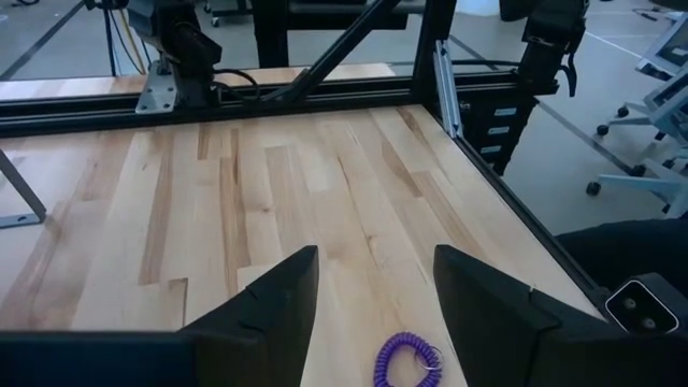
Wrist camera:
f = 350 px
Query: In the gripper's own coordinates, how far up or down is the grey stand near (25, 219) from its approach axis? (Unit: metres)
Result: down 0.088 m
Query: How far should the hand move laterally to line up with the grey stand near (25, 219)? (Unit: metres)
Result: left 0.344 m
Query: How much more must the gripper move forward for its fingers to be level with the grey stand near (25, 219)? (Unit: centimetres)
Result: 22.9 cm
